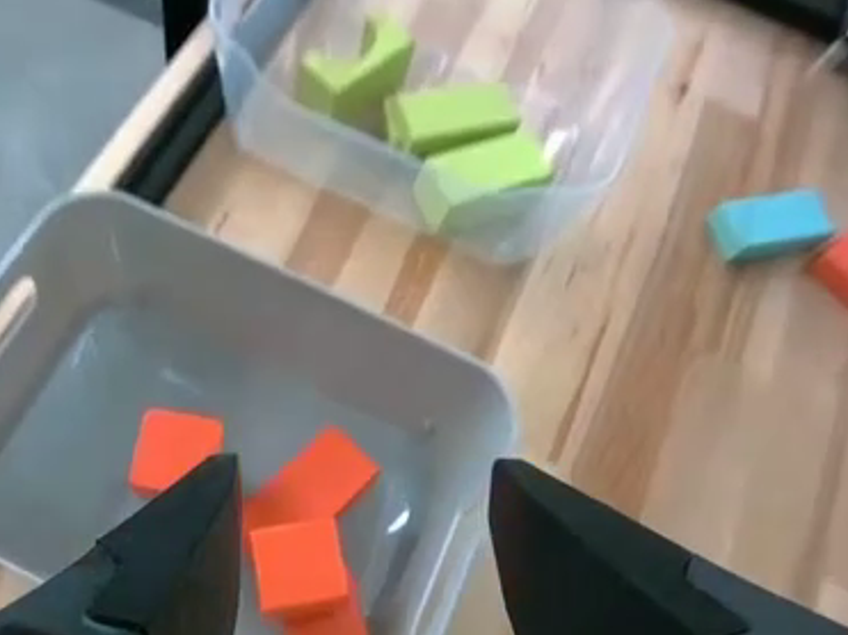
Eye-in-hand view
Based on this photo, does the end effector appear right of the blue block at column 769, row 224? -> no
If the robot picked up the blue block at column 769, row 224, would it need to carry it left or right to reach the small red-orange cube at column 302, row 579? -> left
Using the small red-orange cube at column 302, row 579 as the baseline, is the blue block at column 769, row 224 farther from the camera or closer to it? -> farther
